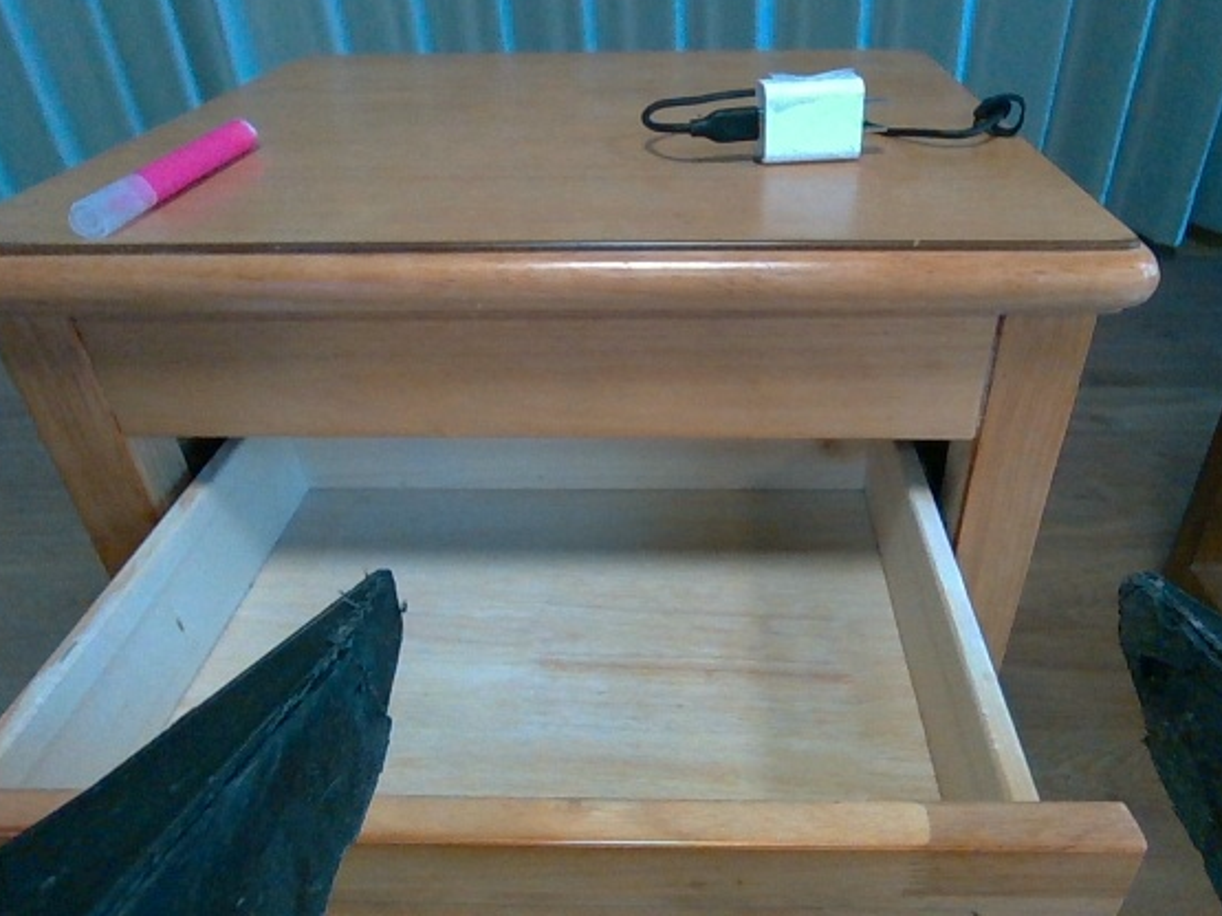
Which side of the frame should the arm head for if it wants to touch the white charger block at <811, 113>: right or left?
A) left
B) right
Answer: B) right
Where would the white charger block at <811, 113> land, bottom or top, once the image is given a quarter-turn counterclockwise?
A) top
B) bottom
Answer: A) top
